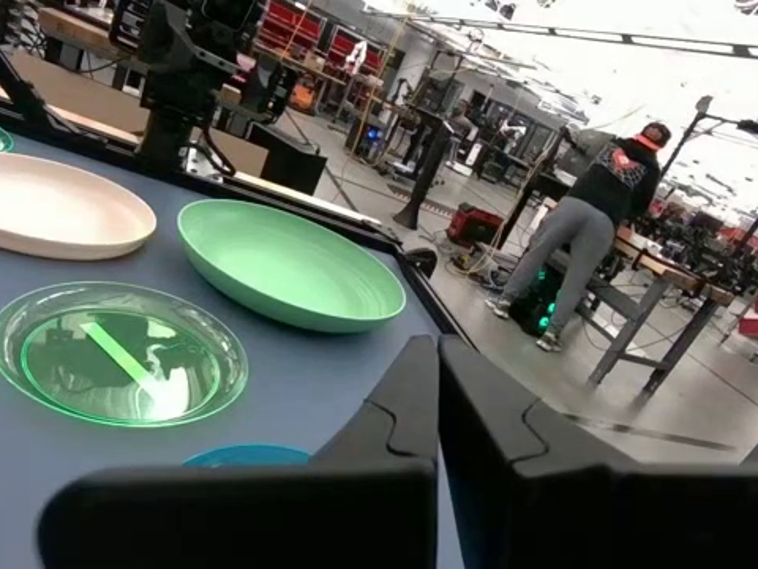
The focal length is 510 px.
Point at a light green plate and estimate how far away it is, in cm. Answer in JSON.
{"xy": [283, 266], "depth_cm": 59.7}
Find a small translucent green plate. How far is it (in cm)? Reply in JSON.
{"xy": [108, 348], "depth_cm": 34.2}
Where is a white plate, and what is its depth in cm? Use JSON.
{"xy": [24, 203], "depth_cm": 46.4}
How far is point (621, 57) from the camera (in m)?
4.463
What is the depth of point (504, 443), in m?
0.064
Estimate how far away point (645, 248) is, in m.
3.182
